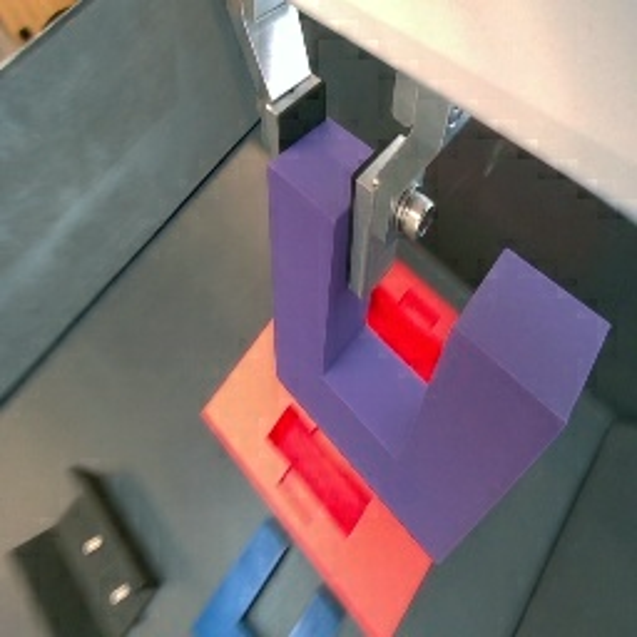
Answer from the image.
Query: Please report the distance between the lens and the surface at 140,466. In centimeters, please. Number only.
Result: 43.1
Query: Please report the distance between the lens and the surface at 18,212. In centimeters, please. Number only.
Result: 45.8
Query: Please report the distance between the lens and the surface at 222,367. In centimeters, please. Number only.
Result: 46.3
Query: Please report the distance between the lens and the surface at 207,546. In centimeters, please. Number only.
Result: 40.0
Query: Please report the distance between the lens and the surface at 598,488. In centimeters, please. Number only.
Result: 37.7
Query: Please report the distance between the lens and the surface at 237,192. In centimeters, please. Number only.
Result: 54.5
